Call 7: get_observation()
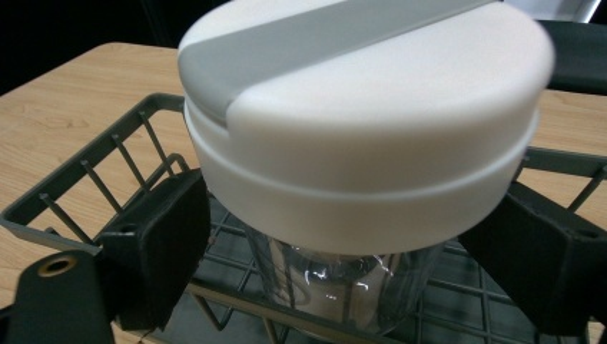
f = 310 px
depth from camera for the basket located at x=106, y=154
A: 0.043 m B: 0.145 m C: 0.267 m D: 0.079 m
B
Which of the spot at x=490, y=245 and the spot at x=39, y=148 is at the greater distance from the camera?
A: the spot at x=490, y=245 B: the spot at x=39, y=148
B
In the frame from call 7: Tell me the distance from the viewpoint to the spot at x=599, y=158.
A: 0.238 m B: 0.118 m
B
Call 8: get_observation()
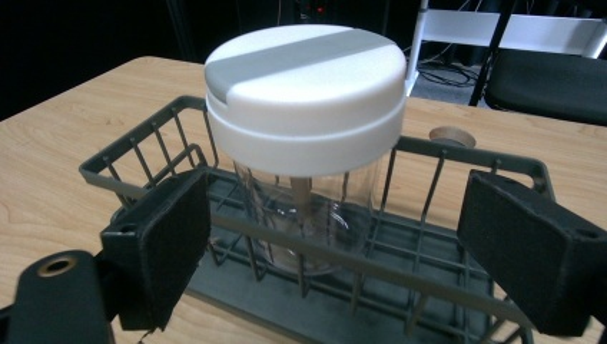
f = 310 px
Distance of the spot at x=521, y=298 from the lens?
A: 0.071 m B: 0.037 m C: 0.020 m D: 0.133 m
A
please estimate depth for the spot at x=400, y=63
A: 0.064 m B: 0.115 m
B
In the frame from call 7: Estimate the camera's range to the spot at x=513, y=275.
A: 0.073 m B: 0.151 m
A
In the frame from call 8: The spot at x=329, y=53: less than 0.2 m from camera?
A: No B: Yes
B
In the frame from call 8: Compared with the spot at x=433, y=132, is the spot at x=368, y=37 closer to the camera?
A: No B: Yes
B
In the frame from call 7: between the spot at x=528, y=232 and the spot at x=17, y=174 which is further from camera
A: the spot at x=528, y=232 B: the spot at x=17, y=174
B
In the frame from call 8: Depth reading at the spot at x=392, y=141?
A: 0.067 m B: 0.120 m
B
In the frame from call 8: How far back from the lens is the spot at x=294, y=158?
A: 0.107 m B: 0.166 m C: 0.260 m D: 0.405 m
A
